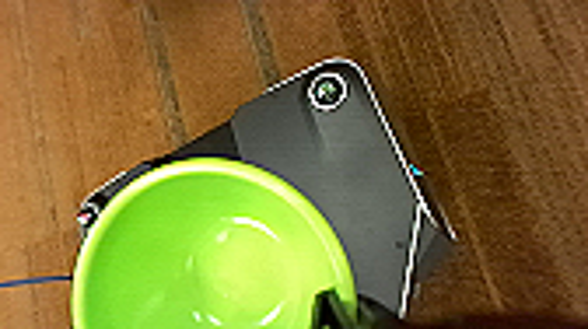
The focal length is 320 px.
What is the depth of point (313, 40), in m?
0.748
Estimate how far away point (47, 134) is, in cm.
112.3
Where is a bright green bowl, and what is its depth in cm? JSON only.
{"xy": [211, 253], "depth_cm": 16.4}
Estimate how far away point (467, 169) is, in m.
0.621
